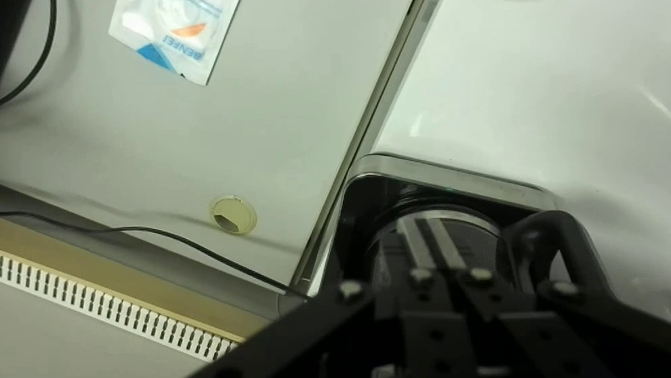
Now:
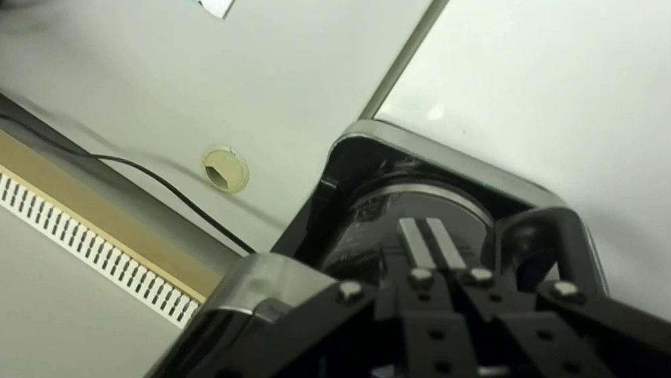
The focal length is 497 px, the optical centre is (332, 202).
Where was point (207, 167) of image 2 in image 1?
[215, 216]
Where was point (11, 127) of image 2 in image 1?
[24, 219]
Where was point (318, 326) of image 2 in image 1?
on the gripper
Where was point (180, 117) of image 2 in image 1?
[183, 176]
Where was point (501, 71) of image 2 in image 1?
[478, 94]
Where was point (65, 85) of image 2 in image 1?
[66, 167]
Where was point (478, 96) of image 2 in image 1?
[461, 118]
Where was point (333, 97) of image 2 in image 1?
[323, 130]
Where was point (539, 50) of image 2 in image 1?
[507, 71]
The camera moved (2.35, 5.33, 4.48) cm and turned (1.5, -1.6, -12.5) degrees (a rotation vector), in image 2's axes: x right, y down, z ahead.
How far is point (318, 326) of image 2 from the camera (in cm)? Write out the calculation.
Same point in image 1: it moves with the camera, so can't triangulate
Depth ~ 10.7 cm
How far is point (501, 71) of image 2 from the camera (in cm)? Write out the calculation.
Same point in image 1: (478, 94)
Lens distortion: small
Without the rotation = (478, 94) rotated by (-1.5, 1.6, 12.5) degrees = (511, 142)
Parallax in y = 142 - 71 = 71 px
Pixels from centre = 142 - 202 = -60 px
Depth = (focal length * move down - pixels from centre * move ahead) / parallax = (497 * 5.33 - (-60) * 4.48) / 71 = (2649.01 - (-268.8)) / 71 = 2917.81 / 71 = 41.1 cm
